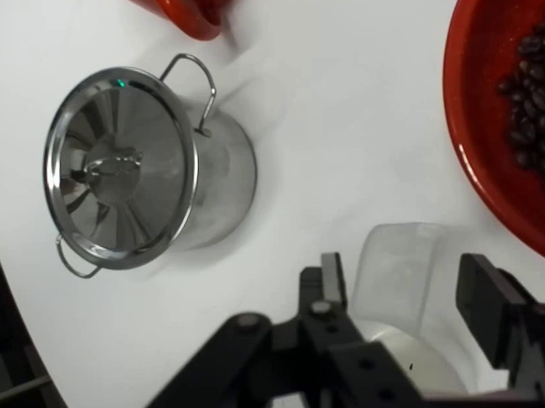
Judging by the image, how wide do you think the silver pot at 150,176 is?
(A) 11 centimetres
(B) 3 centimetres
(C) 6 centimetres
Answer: (A)
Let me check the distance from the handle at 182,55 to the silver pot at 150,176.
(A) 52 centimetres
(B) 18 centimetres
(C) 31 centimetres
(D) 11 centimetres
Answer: (D)
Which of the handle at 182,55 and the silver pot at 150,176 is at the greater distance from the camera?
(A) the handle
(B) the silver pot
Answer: (A)
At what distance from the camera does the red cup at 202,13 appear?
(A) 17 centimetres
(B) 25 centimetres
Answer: (B)
